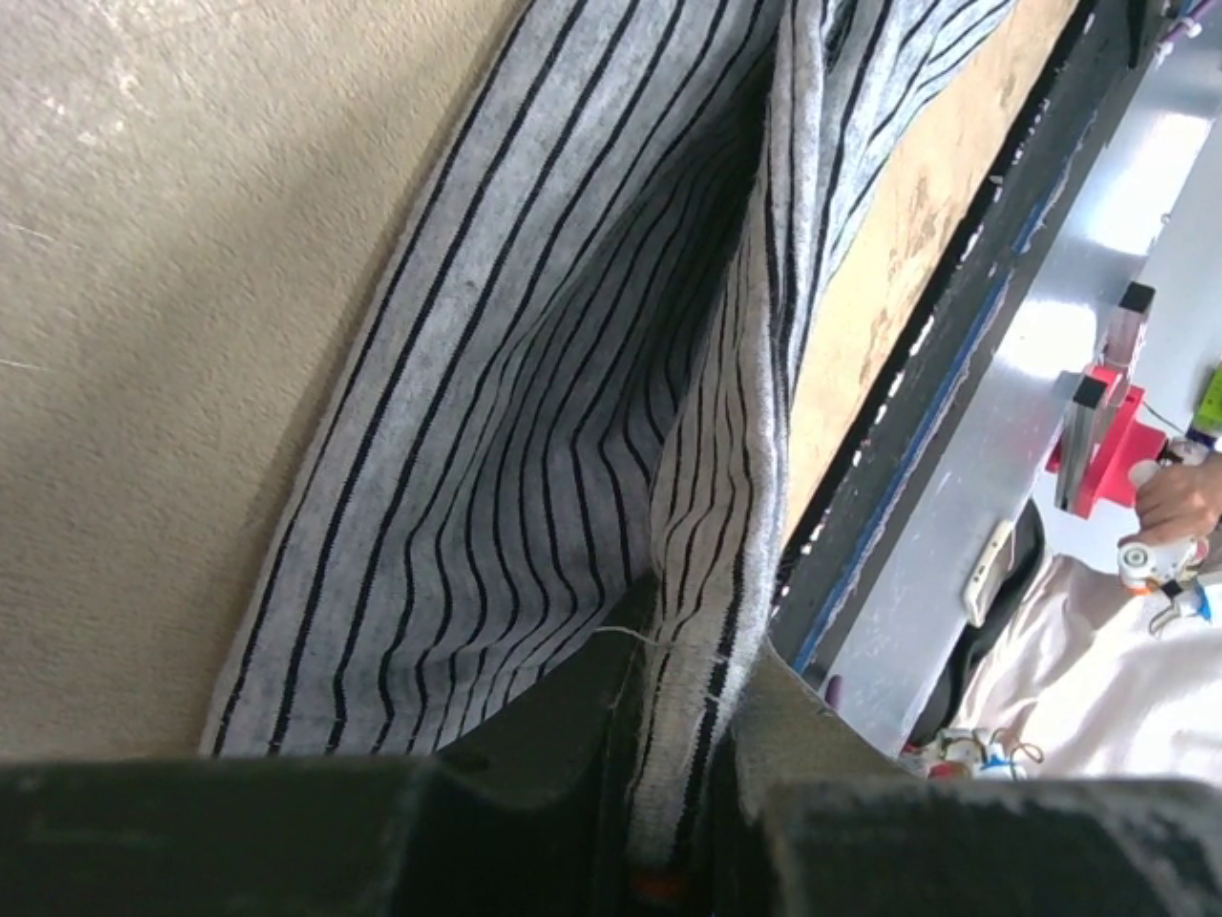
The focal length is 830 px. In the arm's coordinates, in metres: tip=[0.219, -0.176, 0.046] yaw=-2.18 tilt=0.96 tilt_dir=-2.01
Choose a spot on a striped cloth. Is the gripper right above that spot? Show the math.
Striped cloth: pixel (547, 404)
Where the gripper would land: (607, 550)
Gap right in the picture ≈ 0.001 m
Gap up in the picture ≈ 0.029 m
Picture right, in the arm's axes = (cos(yaw), sin(yaw)) = (cos(-2.18), sin(-2.18)) = (-0.572, -0.820)
Picture up, in the arm's axes = (-sin(yaw), cos(yaw)) = (0.820, -0.572)
Move = gap right × picture right + gap up × picture up = 0.001 × (-0.572, -0.820) + 0.029 × (0.820, -0.572) = (0.023, -0.017) m
New position = tip + move = (0.219, -0.176) + (0.023, -0.017) = (0.242, -0.193) m
Length of the move = √(0.023² + (-0.017)²) = 0.029 m
Lined up (within 0.02 m)? 0.029 ≥ 0.02, so no
